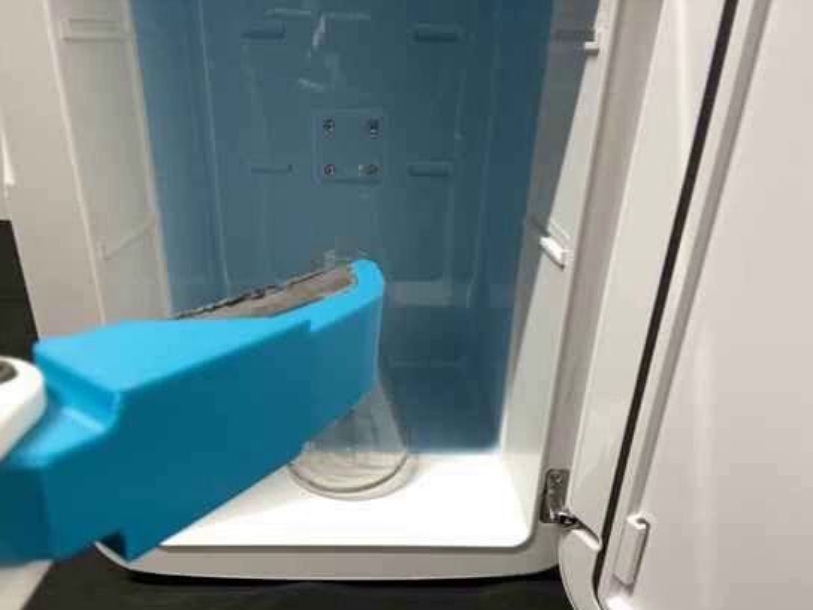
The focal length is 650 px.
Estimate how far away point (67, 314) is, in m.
0.289
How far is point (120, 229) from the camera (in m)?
0.306
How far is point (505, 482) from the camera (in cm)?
39.2
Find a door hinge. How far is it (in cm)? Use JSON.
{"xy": [556, 513], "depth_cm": 32.8}
